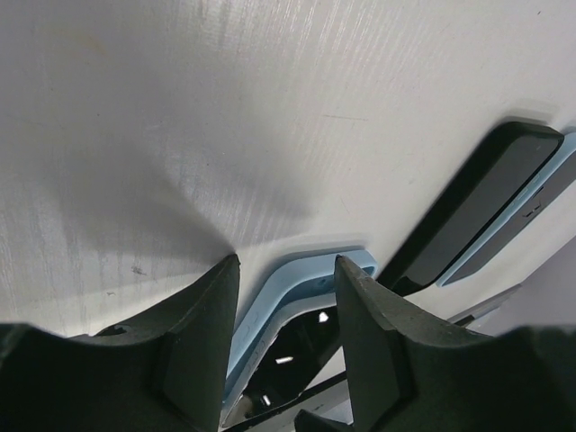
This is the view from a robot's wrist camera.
Along the camera's viewing axis, the point at (285, 276) is 6.6 inches out.
In this image, the depth of the point at (541, 86) is roughly 7.0 inches.
The point at (245, 166) has a depth from the camera of 4.5 inches.
Taking depth into account, the point at (276, 156) and the point at (541, 86) are 6.1 inches apart.
The depth of the point at (497, 299) is 28.3 inches.
Measured point to point, the point at (438, 26) and the point at (285, 276) are 4.6 inches apart.
